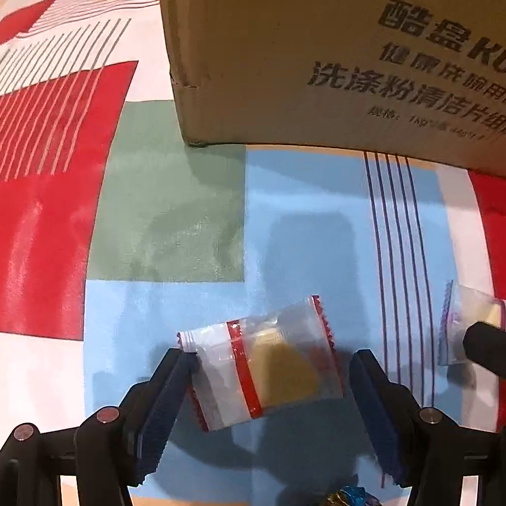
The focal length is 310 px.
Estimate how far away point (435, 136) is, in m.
0.131
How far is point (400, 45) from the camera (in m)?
0.077
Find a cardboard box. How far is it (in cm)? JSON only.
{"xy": [481, 51], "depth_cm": 6.9}
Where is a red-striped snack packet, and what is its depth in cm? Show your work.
Pixel: (276, 359)
Opposite edges: (249, 317), (273, 409)
Size in the image = sqrt((273 - 249)^2 + (409 - 317)^2) = 95 px
Real size: about 3.9 cm
Depth = focal length * real size / size in the image = 310 * 3.9 / 95 = 12.7 cm
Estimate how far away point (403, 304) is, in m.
0.137
